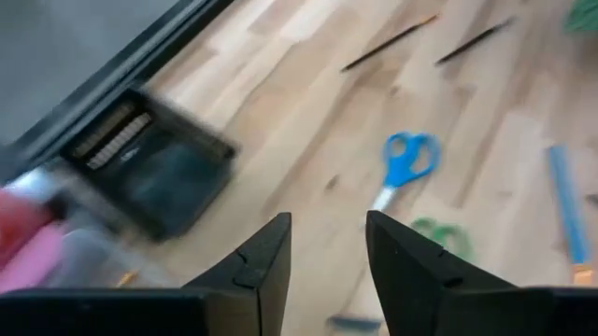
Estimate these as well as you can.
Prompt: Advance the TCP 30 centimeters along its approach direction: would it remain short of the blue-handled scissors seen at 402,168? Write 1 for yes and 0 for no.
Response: 0

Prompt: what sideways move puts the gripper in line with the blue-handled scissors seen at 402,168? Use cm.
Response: Right 9.7 centimeters

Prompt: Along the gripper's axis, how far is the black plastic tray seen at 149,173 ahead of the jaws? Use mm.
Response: 214 millimeters

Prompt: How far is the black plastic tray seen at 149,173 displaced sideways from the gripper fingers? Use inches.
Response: Left 7.0 inches

